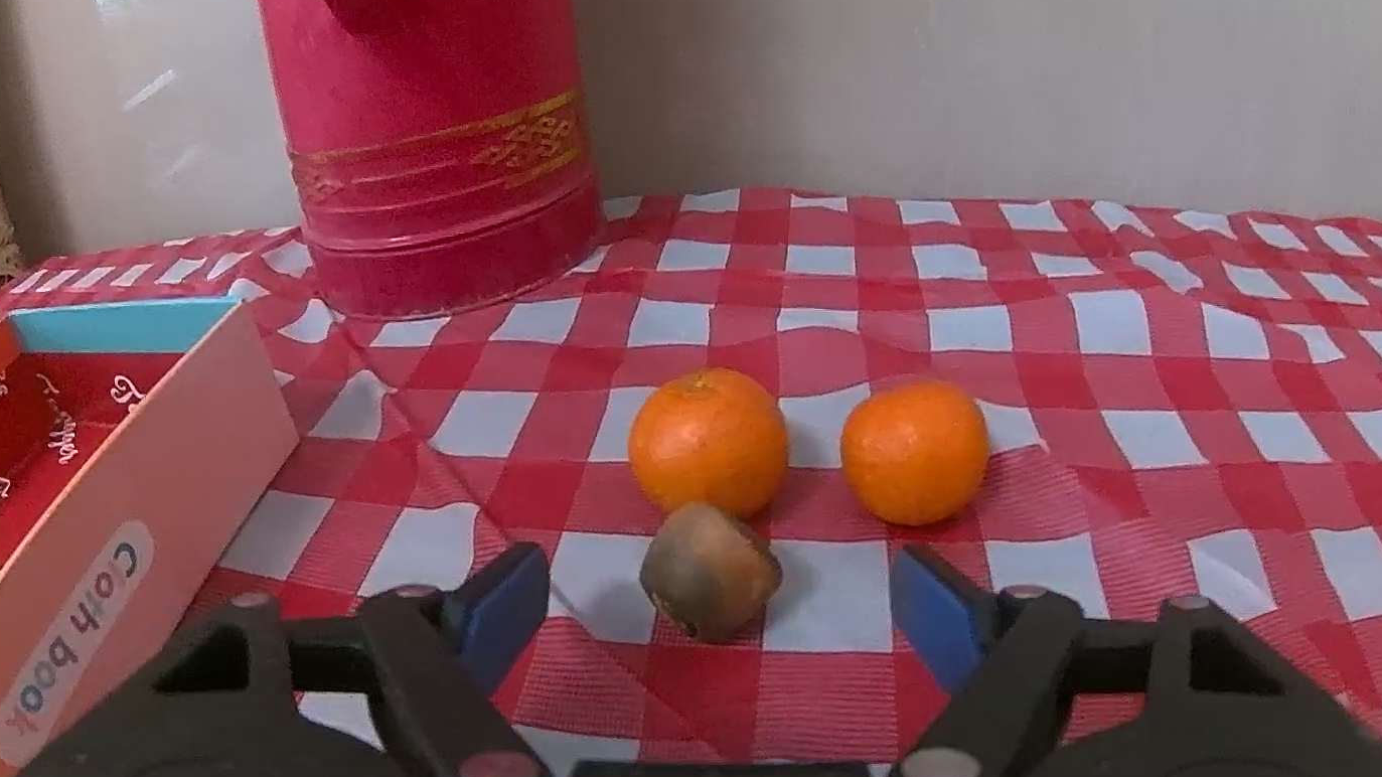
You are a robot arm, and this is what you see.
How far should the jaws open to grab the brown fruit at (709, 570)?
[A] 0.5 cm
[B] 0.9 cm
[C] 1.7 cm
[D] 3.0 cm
[D]
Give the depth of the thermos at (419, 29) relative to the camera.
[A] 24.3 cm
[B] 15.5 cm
[A]
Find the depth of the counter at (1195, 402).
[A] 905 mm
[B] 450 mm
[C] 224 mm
[C]
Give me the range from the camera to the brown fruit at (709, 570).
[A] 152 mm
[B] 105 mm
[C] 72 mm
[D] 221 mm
[A]
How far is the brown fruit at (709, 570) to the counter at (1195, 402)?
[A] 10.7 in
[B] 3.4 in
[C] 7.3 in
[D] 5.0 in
[C]
